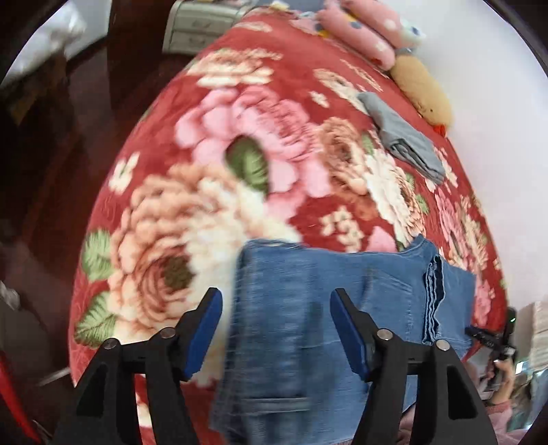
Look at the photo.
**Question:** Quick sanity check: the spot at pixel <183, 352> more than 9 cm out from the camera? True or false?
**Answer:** False

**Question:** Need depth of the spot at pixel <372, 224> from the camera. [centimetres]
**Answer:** 28.0 cm

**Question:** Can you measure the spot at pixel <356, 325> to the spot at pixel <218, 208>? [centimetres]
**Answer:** 15.9 cm

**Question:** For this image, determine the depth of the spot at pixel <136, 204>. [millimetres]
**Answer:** 166 mm

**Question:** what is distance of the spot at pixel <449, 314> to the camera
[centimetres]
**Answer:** 28.9 cm

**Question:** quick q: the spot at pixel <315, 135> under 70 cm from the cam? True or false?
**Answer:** True

